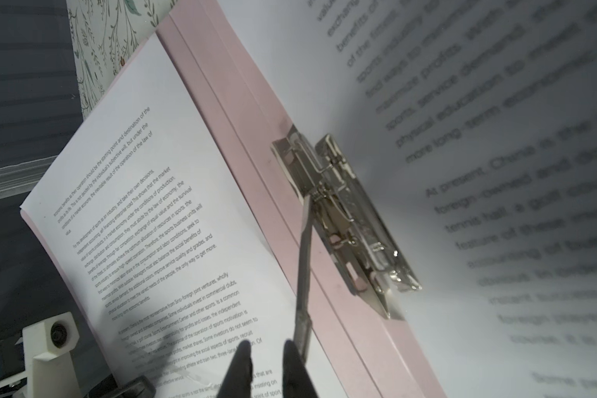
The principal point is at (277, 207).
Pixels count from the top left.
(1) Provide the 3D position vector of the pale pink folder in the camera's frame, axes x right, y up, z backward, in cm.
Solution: 5.5, -6.9, -13.5
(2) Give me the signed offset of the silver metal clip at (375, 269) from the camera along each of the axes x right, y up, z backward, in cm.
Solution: 4.9, -2.7, -11.8
